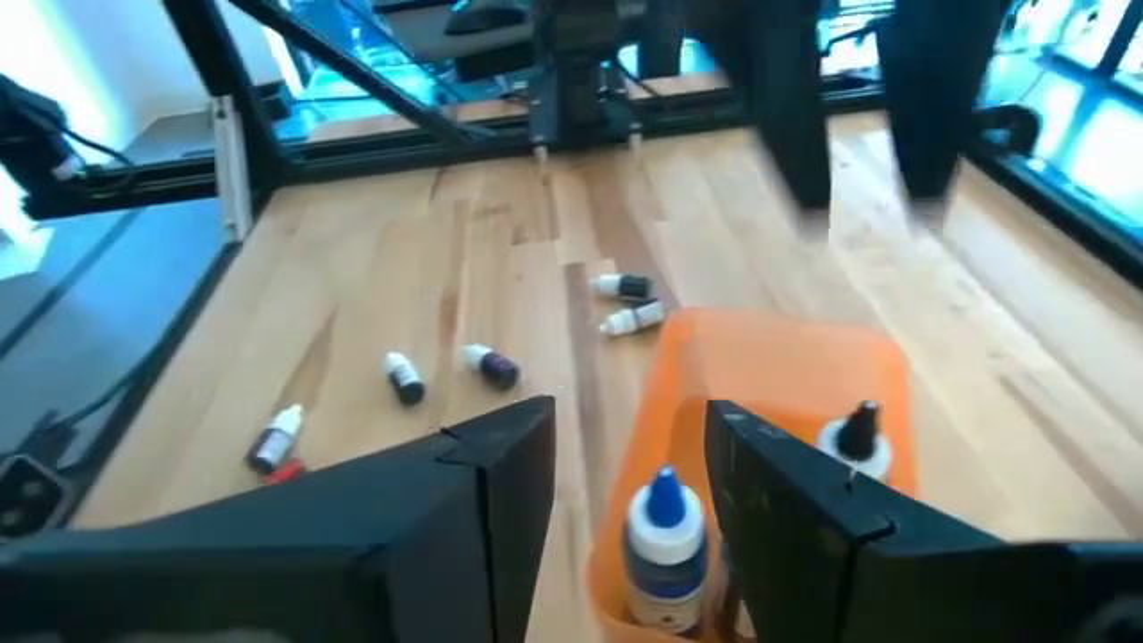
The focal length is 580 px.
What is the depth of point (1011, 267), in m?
0.436
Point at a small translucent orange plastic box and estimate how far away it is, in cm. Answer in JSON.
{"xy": [792, 367], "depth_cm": 33.4}
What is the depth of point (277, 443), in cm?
35.4
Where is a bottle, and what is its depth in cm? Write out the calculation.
Pixel: (665, 529)
Edge pixels: (624, 551), (706, 551)
Apparent size = 706 - 624 = 82 px
Real size ≈ 3.0 cm
Distance = focal length * real size / apparent size = 580 * 3.0 / 82 = 21.2 cm
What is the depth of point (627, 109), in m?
0.647
